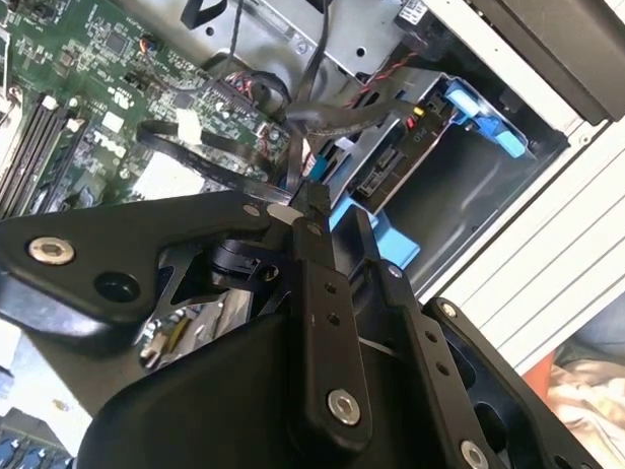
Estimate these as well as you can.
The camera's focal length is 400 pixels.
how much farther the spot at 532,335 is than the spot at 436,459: 38.4 centimetres
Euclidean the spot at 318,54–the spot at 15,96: 23.8 centimetres
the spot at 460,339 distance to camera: 10.7 centimetres
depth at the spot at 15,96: 29.8 centimetres
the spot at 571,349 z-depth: 70.9 centimetres
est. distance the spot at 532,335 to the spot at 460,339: 41.0 centimetres
